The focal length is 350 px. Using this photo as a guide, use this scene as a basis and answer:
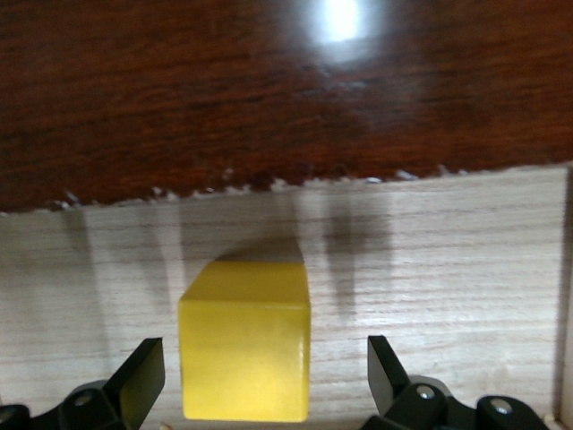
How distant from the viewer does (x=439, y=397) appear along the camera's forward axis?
10.1 cm

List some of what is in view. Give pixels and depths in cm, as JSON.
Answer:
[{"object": "yellow block", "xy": [243, 339], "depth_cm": 12.6}]

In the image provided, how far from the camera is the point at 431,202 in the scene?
0.541 ft

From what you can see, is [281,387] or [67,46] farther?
[281,387]

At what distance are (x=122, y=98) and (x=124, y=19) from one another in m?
0.02

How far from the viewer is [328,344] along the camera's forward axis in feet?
0.58

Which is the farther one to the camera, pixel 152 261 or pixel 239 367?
pixel 152 261

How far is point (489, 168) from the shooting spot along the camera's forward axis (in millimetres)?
76

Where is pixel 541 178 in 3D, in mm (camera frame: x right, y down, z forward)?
(119, -18, 162)

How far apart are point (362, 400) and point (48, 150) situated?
0.594ft

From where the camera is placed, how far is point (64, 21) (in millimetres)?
74

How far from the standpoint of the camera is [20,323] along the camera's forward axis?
0.18m

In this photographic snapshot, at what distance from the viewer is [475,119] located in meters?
0.07

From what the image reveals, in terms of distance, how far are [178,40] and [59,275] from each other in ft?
0.50

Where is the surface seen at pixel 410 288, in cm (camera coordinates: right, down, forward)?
(6.1, 3.6, 17.2)

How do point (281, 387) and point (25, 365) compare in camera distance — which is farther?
point (25, 365)

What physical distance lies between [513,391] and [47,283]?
0.25m

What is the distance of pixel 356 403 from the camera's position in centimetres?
18.4
